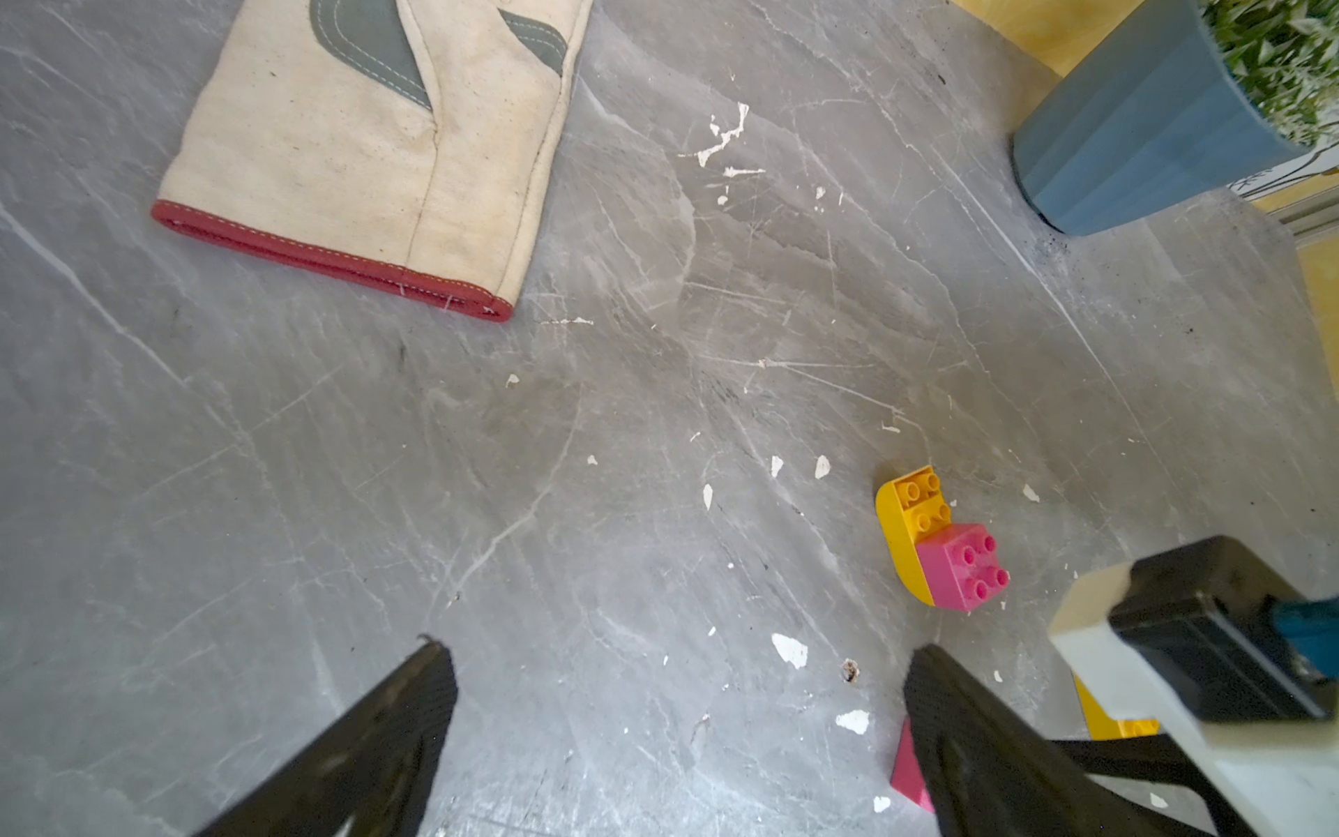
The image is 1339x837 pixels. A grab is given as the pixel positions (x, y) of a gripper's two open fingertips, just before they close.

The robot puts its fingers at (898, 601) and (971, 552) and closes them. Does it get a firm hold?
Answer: Yes

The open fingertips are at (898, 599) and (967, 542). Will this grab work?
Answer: Yes

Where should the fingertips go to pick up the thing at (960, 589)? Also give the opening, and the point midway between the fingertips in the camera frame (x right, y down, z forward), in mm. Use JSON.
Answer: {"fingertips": [[875, 578], [962, 499]], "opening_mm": 80, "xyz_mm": [137, 68, 259]}

